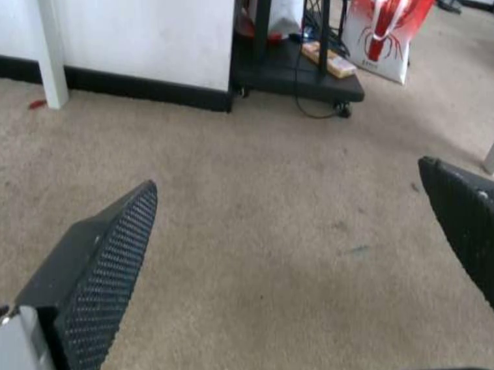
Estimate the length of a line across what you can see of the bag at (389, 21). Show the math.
Physical size ≈ 25.2 cm
Endpoints: (350, 7), (416, 31)
Size in the image = √((416 − 350)² + (31 − 7)²) = 70 px
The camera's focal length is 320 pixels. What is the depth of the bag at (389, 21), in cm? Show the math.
Depth = focal length × physical size ÷ size in the image = 320 × 25.2 ÷ 70 = 115.2 cm
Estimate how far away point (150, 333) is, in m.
0.448
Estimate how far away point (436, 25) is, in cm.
209.4
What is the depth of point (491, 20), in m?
2.566
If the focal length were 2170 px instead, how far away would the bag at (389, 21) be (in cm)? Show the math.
Depth = focal length × physical size ÷ size in the image = 2170 × 25.2 ÷ 70 = 781.2 cm
